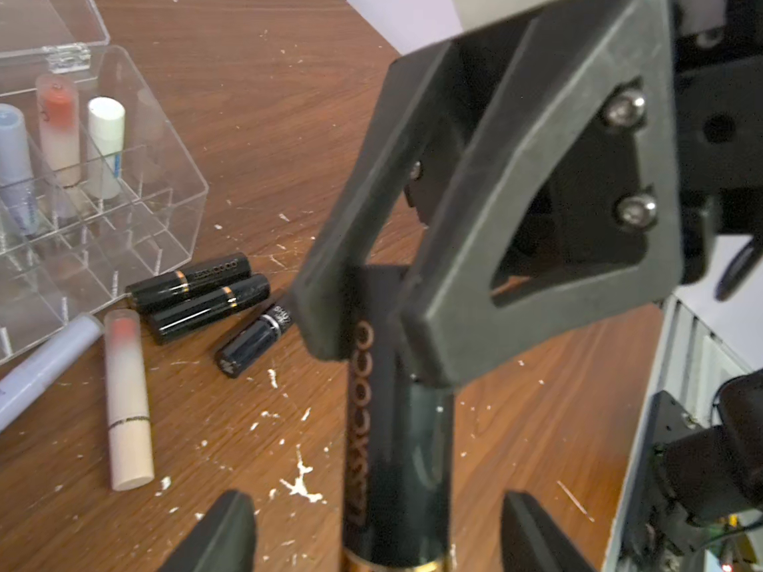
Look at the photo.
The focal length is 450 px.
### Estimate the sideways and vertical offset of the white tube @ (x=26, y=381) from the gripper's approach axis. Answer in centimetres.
left by 17.4 centimetres, then down by 7.1 centimetres

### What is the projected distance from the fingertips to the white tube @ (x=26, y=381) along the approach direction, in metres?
about 0.111 metres

